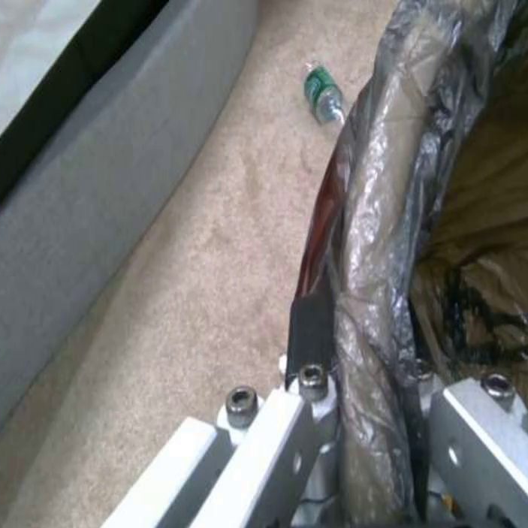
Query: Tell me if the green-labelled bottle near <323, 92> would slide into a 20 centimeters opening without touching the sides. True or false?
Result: True.
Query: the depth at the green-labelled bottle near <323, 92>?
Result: About 73.4 centimeters from the camera.
